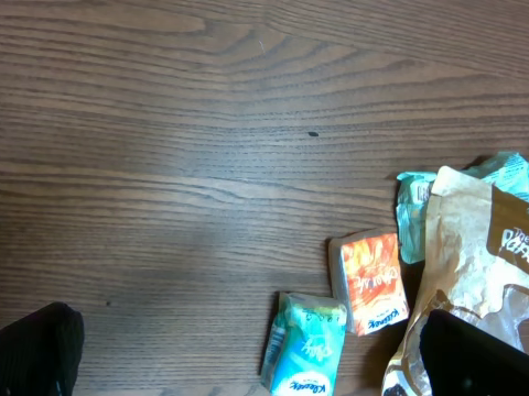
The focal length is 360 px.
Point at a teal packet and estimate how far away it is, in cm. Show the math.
Pixel: (308, 331)
Edge pixels: (269, 339), (340, 355)
Size in the image = sqrt((340 - 269)^2 + (355 - 339)^2) = 73 px
Real size: about 5.4 cm
Depth = focal length * real size / size in the image = 360 * 5.4 / 73 = 26.6 cm
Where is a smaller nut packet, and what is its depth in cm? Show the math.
Pixel: (364, 263)
Edge pixels: (332, 288), (400, 277)
Size in the image = sqrt((400 - 332)^2 + (288 - 277)^2) = 69 px
Real size: about 5.5 cm
Depth = focal length * real size / size in the image = 360 * 5.5 / 69 = 28.7 cm
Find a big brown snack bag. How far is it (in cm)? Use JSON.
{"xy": [514, 264], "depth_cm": 25.7}
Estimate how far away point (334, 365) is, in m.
0.268
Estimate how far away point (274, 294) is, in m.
0.288
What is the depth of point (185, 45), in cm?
27.0
